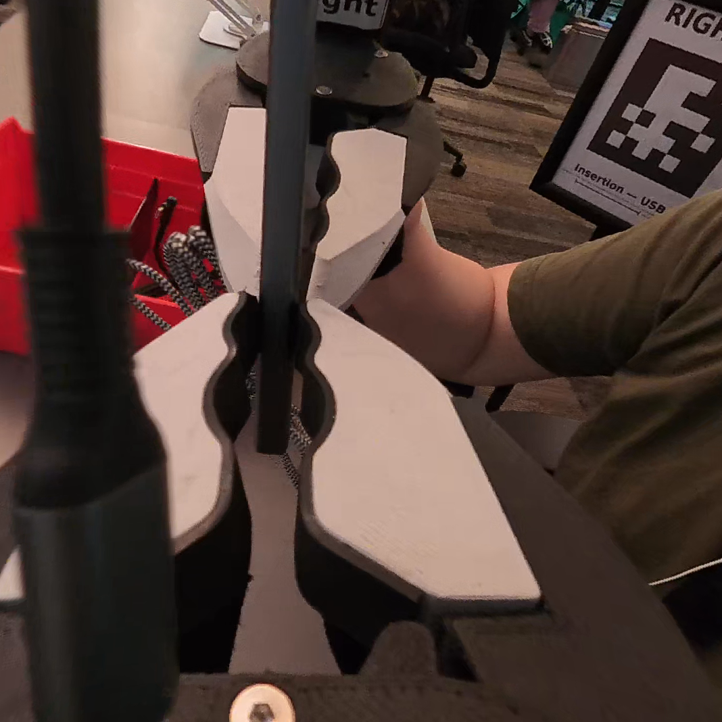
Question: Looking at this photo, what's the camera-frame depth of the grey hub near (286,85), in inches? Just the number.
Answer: 4.2

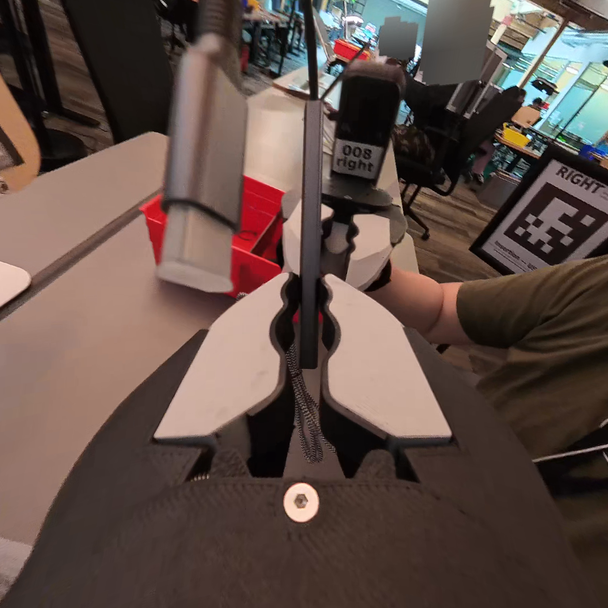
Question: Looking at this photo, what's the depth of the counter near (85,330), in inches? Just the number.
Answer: 14.2

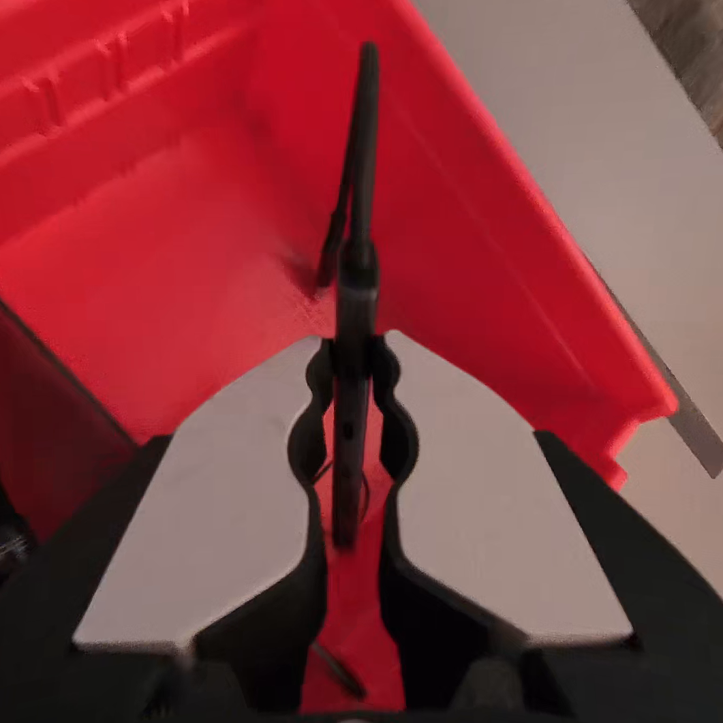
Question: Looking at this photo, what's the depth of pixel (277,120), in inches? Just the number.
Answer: 9.5

